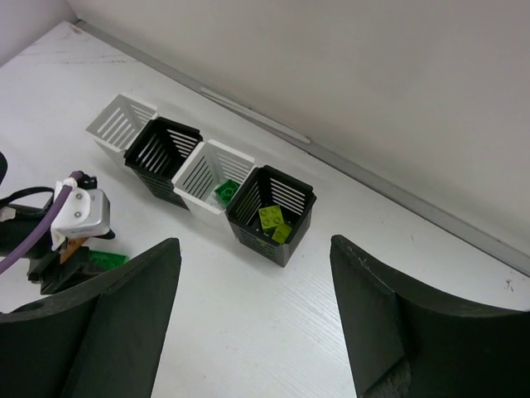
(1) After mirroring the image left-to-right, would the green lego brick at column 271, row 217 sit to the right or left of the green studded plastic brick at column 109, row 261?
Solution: Left.
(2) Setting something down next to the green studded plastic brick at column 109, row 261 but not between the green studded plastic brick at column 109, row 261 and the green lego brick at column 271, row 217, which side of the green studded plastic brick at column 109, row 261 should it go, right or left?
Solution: Left.
